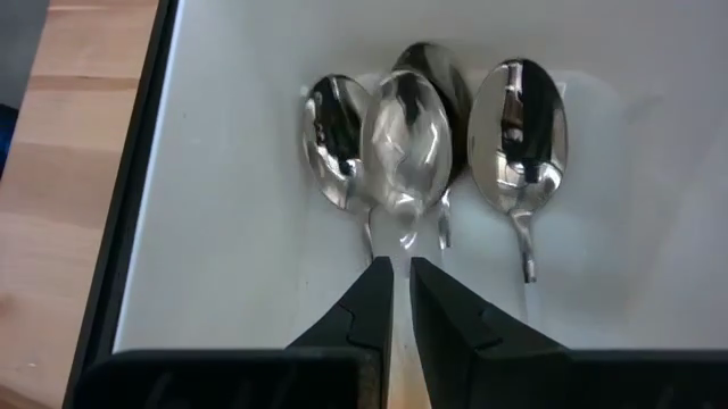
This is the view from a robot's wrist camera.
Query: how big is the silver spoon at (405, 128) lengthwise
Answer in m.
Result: 0.055 m.
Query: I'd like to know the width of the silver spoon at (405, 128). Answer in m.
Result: 0.031 m.
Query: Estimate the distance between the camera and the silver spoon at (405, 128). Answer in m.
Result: 0.128 m.
